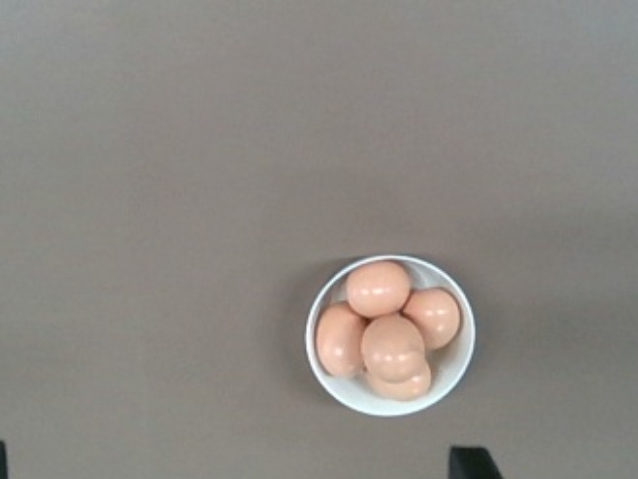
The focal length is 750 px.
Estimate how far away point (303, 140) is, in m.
0.551
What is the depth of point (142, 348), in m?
0.578
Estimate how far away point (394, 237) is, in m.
0.563
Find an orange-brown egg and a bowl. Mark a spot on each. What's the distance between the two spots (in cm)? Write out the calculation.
Orange-brown egg: pixel (338, 336), depth: about 52.5 cm
Bowl: pixel (448, 361), depth: about 54.1 cm
Gap across the image: about 8.4 cm
Depth gap = 54.1 - 52.5 = 1.6 cm
Distance = sqrt(gap across the image^2 + depth gap^2) = sqrt(8.4^2 + 1.6^2) = 8.6 cm
